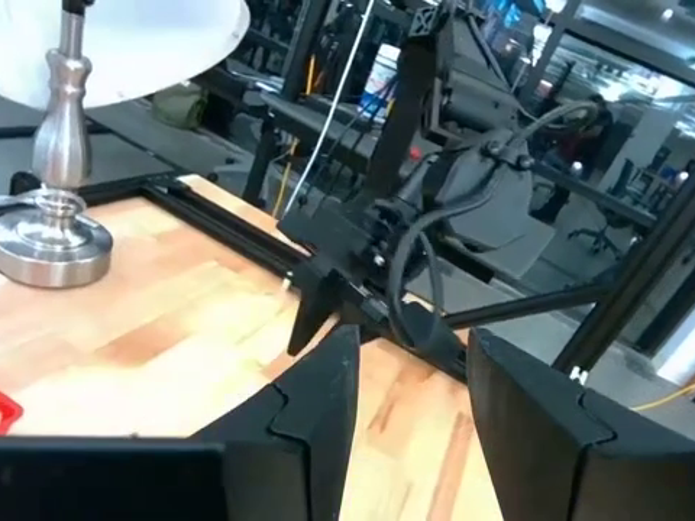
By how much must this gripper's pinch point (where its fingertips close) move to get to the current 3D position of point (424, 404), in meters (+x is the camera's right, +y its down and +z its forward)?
(0.089, 0.173, 0.513)

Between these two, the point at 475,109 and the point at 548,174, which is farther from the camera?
the point at 548,174

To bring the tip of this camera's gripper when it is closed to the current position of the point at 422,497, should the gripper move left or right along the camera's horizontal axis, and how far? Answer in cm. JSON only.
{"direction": "right", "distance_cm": 6.4}

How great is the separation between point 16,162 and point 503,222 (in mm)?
3011

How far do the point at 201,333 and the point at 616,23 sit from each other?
13.046ft

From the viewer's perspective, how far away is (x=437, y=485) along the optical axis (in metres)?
0.508

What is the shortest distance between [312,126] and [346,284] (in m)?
0.879

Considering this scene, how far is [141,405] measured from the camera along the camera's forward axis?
46.2 centimetres

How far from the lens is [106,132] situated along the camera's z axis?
11.283ft

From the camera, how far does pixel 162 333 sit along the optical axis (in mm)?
559

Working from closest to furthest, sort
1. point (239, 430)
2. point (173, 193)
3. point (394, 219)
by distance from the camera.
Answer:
point (239, 430) → point (394, 219) → point (173, 193)

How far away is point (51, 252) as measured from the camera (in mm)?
553

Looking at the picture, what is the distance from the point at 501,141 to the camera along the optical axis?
0.349 meters

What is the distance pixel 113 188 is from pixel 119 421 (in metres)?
0.466

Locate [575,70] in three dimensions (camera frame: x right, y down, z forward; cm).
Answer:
(172.9, -144.2, 346.9)

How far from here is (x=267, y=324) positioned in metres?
0.647

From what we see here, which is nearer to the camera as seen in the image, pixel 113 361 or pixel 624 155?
pixel 113 361

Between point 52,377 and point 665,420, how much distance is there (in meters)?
3.326

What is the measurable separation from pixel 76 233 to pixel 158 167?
2.891m

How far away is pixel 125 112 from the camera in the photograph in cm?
390.4

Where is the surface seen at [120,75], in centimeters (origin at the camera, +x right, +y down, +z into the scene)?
(-25.8, -21.1, 54.5)

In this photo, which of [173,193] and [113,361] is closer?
[113,361]

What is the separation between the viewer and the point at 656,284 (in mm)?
559

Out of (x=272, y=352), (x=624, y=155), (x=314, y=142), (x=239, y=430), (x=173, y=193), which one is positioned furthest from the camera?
(x=624, y=155)

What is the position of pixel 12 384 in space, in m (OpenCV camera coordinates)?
(-0.303, 0.112, 0.433)

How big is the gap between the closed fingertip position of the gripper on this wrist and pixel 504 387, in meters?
0.031

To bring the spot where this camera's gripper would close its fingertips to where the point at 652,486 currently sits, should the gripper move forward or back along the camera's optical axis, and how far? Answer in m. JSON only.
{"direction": "back", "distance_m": 0.064}
